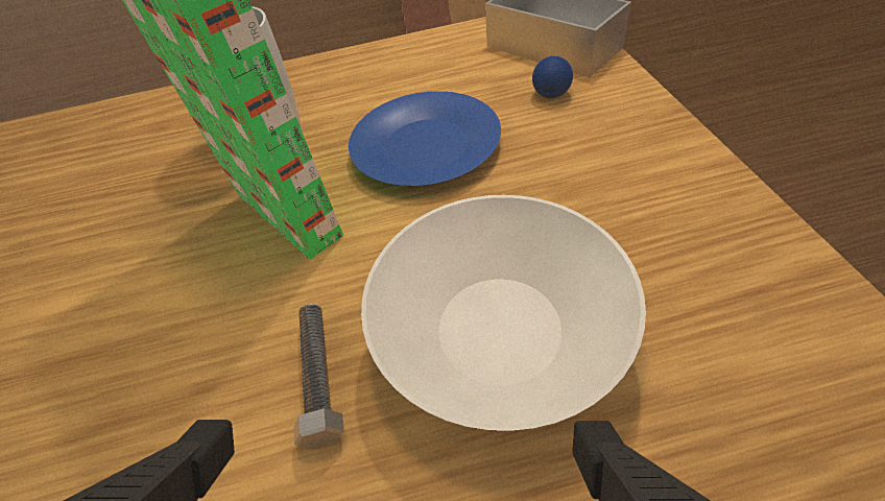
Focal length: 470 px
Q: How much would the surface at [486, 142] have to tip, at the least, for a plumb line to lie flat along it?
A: 72°
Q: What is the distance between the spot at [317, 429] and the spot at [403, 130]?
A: 30.0cm
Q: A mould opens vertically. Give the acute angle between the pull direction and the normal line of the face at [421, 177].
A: 21°
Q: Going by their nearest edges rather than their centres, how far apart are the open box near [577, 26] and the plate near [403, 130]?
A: 11.2cm
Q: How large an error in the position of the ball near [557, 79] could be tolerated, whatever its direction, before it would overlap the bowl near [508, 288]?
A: 18.2cm
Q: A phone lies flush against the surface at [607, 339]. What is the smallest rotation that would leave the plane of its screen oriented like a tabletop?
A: 47°
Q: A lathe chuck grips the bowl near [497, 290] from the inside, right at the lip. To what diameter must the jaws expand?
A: 15.8cm
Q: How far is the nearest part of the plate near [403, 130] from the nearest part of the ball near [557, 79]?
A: 5.3cm
